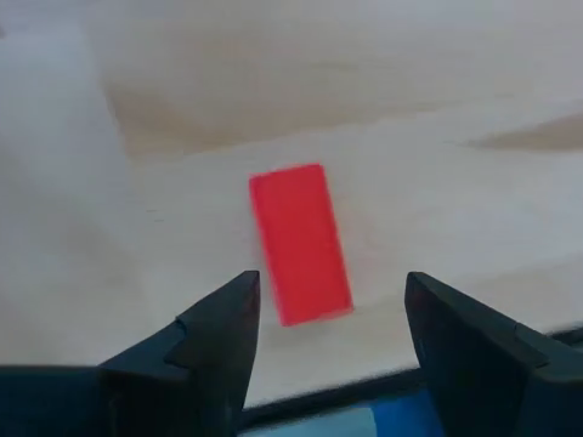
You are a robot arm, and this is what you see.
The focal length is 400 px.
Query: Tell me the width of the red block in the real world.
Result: 2.9 centimetres
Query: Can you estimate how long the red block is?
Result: 6.0 centimetres
